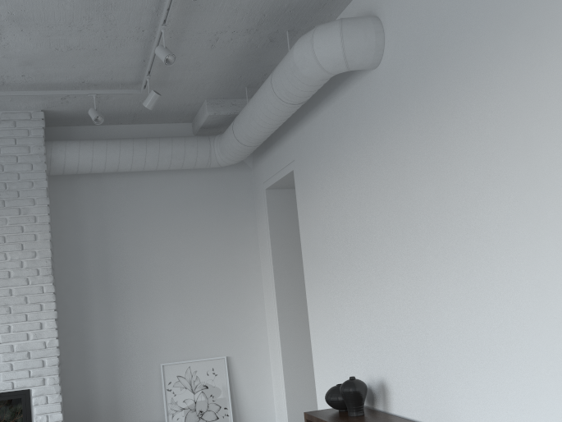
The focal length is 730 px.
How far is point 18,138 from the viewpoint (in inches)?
247

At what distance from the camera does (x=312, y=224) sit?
5701mm

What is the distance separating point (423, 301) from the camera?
13.1 feet

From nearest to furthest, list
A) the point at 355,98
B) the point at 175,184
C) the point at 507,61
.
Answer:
the point at 507,61, the point at 355,98, the point at 175,184

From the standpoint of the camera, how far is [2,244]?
6.12 metres

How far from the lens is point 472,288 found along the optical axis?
3.50 meters

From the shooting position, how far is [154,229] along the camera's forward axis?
7.07 m

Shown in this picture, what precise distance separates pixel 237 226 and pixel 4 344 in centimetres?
246

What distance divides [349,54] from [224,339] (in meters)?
3.69

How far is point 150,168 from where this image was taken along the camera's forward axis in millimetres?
6768

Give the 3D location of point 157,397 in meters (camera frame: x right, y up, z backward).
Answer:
(-1.17, -1.77, -6.85)

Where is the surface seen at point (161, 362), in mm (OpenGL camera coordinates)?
(-1143, -1444, -6904)

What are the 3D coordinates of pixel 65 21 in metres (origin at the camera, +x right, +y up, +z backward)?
(-1.35, 1.18, -4.56)

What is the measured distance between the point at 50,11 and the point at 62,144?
2.28m

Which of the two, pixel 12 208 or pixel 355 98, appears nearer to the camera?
pixel 355 98

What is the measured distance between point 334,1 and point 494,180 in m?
1.95

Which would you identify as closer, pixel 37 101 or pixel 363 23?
pixel 363 23

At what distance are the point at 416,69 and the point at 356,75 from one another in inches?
32.7

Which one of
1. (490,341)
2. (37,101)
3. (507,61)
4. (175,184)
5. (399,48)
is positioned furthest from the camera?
(175,184)

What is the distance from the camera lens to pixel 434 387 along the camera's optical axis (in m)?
3.93

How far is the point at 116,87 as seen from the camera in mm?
5962

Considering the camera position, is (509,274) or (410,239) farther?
(410,239)

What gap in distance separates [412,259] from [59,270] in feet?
12.8
